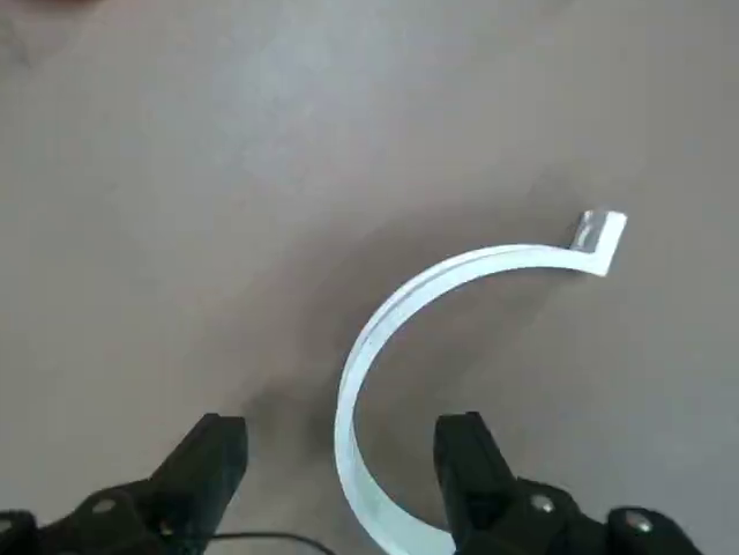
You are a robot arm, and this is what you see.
Does the spot at 293,507 fall at a range of less than 10 cm from the camera?
[A] Yes [B] No
[B] No
Report the depth value at the spot at 161,393.
[A] 31.2 cm [B] 20.5 cm
[B] 20.5 cm
What's the z-distance of the spot at 560,46 from the camera?
[A] 17.6 cm [B] 8.1 cm
[A] 17.6 cm
